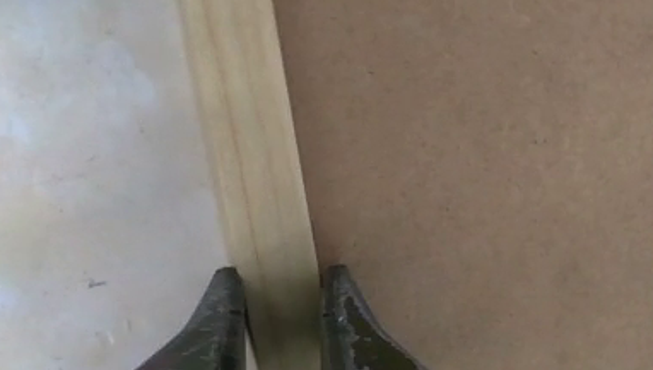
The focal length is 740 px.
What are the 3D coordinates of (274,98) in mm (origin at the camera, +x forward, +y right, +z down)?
(133, -9, -15)

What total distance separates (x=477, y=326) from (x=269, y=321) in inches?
1.98

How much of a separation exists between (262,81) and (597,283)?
0.092 m

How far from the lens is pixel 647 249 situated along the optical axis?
172 mm

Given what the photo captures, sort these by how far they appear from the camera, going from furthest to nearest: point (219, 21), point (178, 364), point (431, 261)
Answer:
1. point (431, 261)
2. point (219, 21)
3. point (178, 364)

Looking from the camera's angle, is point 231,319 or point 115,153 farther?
point 115,153

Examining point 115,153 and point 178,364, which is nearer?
point 178,364

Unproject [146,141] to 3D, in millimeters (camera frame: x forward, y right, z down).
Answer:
(143, -35, -8)

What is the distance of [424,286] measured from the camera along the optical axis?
0.158m

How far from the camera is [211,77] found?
130 mm

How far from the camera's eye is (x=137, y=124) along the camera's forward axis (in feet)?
0.466

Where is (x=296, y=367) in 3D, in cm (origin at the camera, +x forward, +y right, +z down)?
(14.2, -0.6, 3.5)

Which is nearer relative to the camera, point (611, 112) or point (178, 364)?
point (178, 364)

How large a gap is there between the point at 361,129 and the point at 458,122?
21mm

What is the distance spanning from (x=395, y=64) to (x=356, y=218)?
0.032m

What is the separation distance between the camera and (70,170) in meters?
0.140

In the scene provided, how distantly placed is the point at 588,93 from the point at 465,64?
3.0 centimetres

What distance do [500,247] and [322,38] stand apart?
6.0cm

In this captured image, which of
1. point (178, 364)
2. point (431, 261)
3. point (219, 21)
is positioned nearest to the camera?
point (178, 364)

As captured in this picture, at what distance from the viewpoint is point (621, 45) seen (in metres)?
0.162

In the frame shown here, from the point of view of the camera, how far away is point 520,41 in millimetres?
155

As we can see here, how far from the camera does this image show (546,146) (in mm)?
161

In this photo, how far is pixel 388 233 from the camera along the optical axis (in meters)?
0.153
